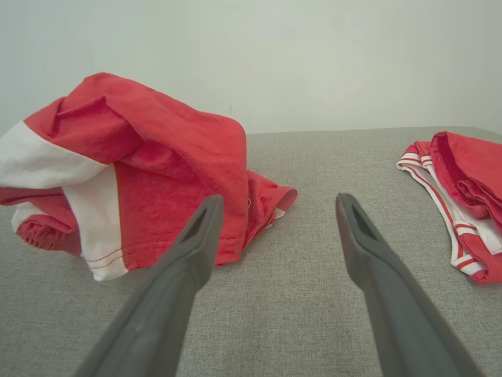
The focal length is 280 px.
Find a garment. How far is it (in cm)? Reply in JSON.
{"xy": [106, 168], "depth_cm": 18.1}
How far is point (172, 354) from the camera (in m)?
0.067
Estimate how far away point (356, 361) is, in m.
0.170
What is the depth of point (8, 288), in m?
0.216
